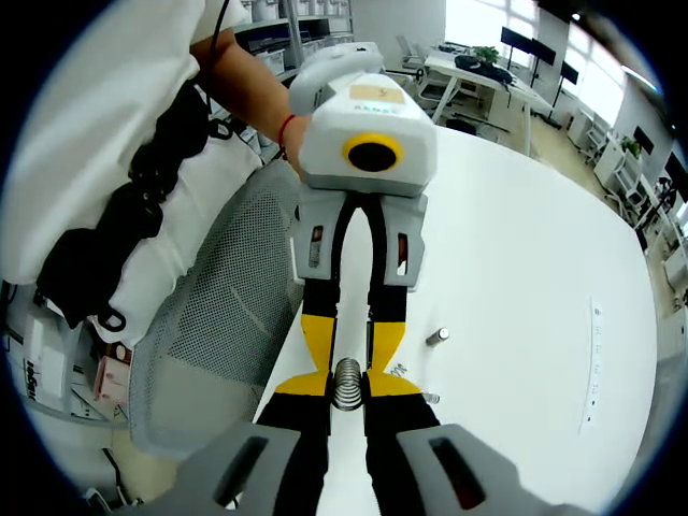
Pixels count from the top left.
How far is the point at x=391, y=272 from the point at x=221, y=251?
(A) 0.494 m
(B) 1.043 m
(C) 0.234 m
(C) 0.234 m
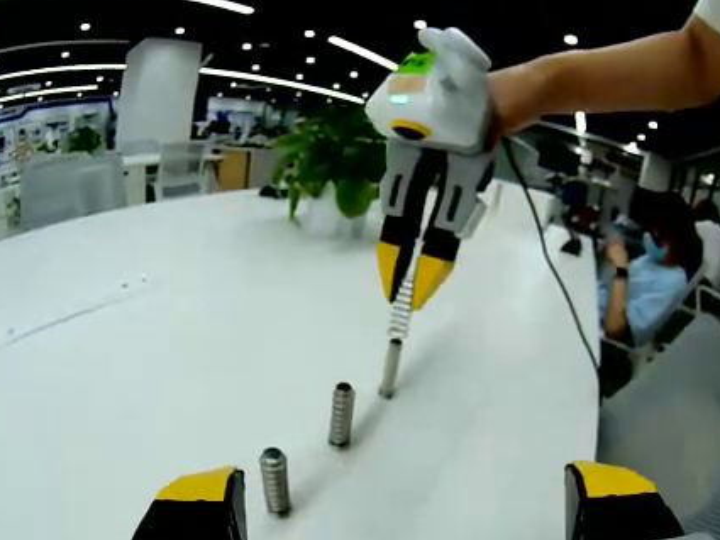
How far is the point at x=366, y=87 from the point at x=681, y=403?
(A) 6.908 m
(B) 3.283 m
(A) 6.908 m
